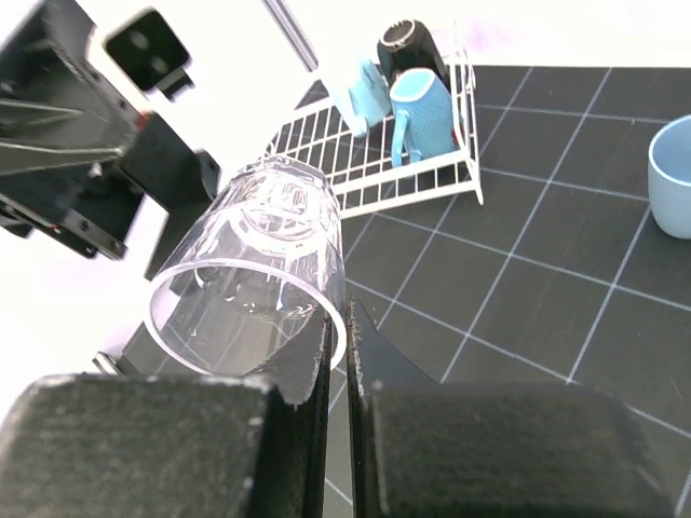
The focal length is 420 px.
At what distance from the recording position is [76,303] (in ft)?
2.335

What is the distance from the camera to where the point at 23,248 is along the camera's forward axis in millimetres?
632

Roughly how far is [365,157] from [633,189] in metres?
0.362

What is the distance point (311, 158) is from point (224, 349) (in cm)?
61.7

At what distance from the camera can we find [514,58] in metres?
0.636

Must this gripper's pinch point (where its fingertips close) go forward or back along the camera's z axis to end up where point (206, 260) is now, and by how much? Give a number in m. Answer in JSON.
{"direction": "back", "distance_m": 0.037}

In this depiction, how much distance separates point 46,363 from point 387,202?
2.076ft

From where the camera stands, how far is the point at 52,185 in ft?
0.669

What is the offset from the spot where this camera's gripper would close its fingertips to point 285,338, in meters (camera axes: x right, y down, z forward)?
(-0.020, 0.012, 0.010)

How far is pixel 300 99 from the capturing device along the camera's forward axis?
88.4 cm

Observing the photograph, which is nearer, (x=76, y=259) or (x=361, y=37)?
(x=76, y=259)

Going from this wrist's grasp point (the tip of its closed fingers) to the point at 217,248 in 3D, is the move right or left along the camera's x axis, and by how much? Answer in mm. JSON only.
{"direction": "left", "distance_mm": 33}

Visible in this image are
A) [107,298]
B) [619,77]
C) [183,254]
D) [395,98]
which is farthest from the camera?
[107,298]

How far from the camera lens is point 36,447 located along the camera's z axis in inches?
1.21

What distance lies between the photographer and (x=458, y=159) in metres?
0.462

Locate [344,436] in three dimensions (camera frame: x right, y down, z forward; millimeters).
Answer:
(-2, 202, 478)

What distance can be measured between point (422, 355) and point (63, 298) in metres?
0.598

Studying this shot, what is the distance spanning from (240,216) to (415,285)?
1.379 feet

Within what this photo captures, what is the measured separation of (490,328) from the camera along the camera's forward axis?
0.460 meters

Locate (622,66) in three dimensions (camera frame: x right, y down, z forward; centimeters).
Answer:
(35.9, -25.1, 54.5)

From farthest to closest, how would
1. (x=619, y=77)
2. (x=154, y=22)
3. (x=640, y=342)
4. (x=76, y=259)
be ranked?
(x=76, y=259) > (x=619, y=77) > (x=640, y=342) > (x=154, y=22)

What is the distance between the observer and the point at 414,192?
56.7 cm

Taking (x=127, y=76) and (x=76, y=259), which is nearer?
(x=127, y=76)

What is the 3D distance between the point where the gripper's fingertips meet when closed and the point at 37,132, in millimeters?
150

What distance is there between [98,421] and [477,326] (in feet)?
1.542

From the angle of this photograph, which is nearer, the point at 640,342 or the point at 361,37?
the point at 640,342

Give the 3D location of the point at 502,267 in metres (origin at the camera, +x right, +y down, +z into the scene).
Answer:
(0.180, 0.010, 0.488)
